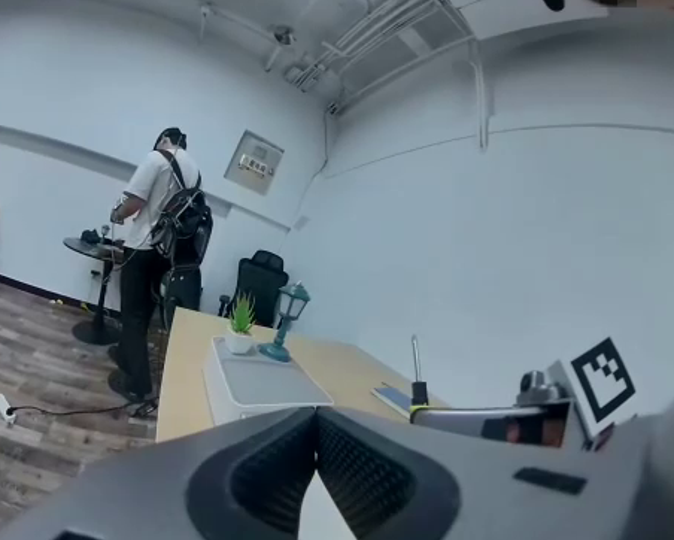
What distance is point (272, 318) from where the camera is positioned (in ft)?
7.067

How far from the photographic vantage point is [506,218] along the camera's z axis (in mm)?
904

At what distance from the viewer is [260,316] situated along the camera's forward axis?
6.854 feet

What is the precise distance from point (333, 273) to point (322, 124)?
1851mm

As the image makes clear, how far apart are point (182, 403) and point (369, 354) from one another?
1059mm

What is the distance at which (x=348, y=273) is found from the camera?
160.9 centimetres

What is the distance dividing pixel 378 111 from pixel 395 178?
0.995 meters

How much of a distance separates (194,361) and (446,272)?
3.572 ft

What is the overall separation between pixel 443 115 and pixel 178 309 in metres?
1.900

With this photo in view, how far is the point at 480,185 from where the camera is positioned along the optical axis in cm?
103.7

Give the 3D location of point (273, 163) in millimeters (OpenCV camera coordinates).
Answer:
(-632, -1119, 2179)

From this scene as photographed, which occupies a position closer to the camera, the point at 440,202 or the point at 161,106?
the point at 440,202

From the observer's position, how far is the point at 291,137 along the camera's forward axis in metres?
2.236

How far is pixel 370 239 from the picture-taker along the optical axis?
5.063ft

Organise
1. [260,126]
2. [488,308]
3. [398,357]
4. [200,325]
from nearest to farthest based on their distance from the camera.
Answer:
[200,325]
[488,308]
[398,357]
[260,126]

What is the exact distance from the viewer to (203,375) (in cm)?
41.1

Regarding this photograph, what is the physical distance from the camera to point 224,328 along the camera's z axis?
2.437 feet

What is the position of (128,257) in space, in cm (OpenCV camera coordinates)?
(-109.7, -9.5, 91.1)

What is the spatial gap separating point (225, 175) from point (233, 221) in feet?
1.500

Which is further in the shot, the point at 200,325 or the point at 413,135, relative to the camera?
the point at 413,135

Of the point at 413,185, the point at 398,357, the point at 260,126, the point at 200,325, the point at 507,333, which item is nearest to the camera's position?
the point at 200,325

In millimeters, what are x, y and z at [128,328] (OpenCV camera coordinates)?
(-1148, 307, 914)

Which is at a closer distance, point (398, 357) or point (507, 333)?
point (507, 333)
